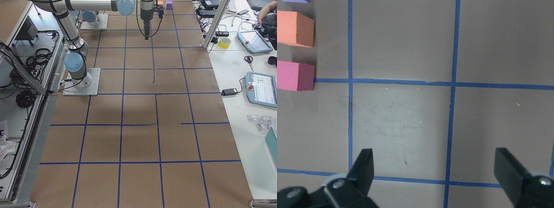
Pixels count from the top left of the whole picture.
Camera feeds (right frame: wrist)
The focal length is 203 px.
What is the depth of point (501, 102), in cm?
45.8
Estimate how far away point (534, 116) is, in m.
0.456
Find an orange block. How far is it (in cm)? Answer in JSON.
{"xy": [294, 29], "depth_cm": 41.0}
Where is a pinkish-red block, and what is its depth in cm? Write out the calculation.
Position in the image: (295, 76)
Opposite edges: (293, 90), (296, 62)
Apparent size = √((296 − 293)² + (90 − 62)²) = 28 px
True size ≈ 5.9 cm
Depth = focal length × true size ÷ apparent size = 203 × 5.9 ÷ 28 = 42.8 cm
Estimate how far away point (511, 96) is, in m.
0.454
